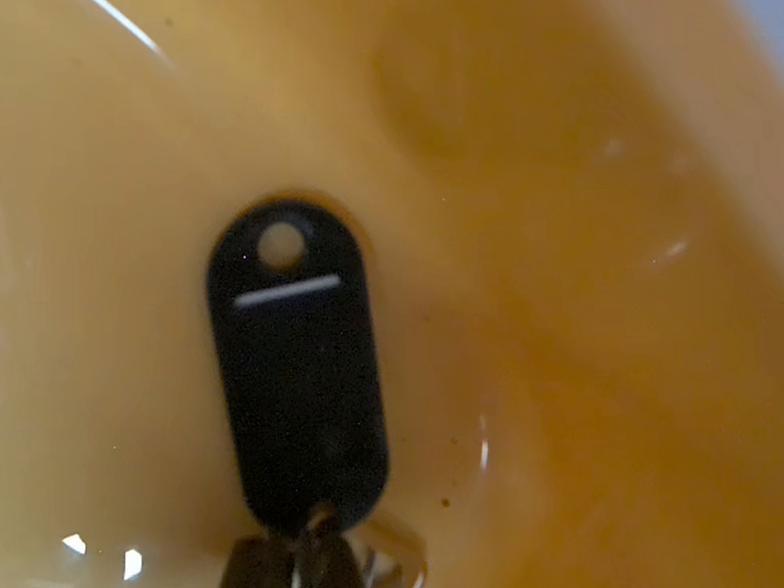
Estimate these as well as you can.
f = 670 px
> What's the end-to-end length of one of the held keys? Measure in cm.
4.5 centimetres
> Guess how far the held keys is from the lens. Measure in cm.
9.7 centimetres
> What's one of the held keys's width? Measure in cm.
2.3 centimetres
